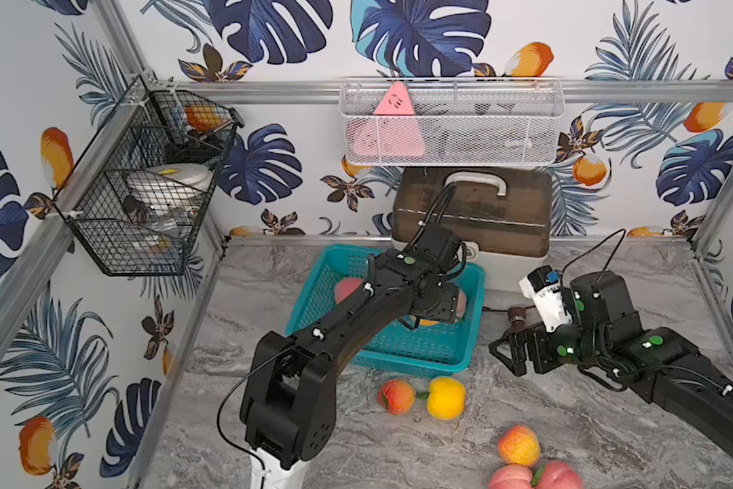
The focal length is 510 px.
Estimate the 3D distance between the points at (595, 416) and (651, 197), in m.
0.551
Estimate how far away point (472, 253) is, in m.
1.029
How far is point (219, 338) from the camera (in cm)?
106.2
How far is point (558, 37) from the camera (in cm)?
89.8
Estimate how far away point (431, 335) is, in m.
1.070
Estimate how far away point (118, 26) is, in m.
0.845
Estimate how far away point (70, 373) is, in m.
0.773
